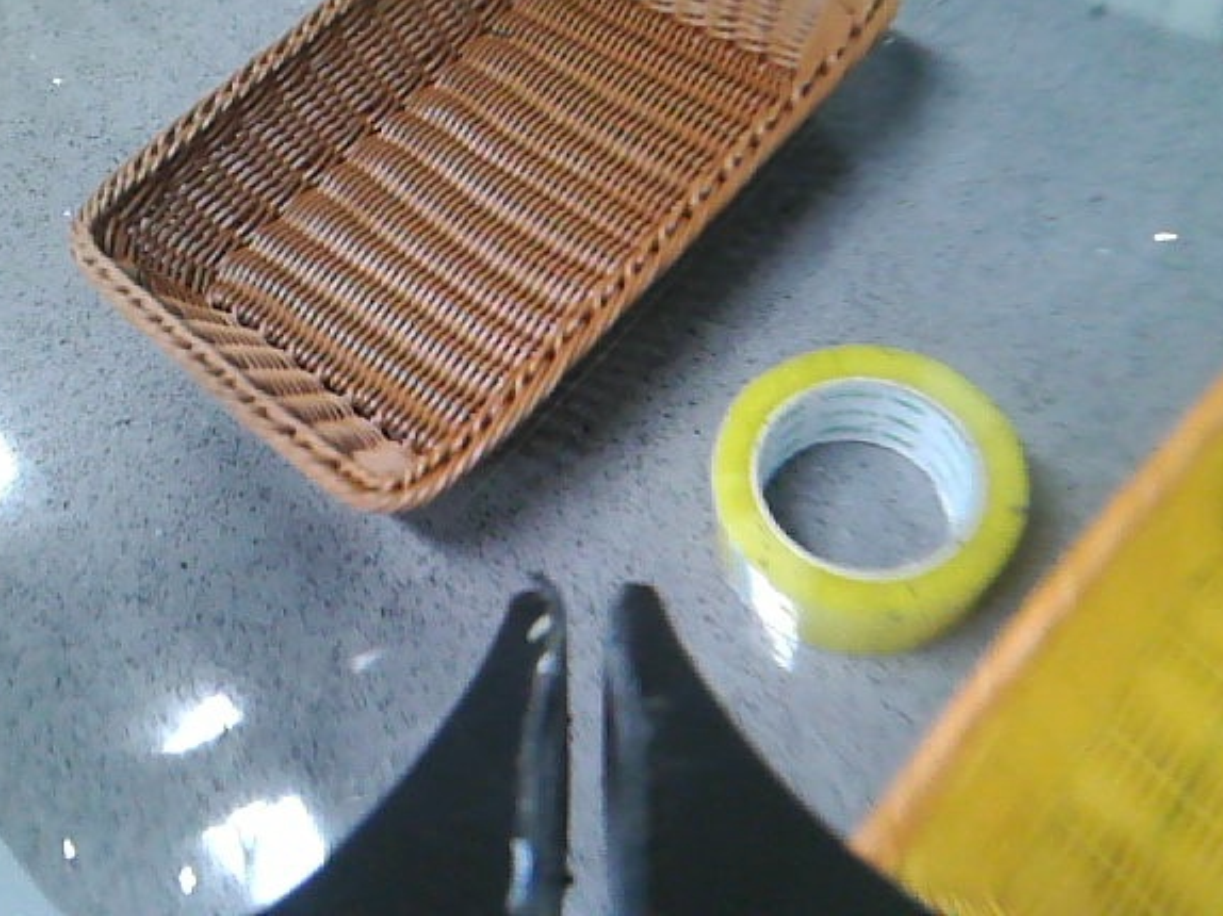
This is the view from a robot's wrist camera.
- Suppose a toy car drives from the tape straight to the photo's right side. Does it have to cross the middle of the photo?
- no
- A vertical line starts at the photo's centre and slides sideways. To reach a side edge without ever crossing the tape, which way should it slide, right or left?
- left
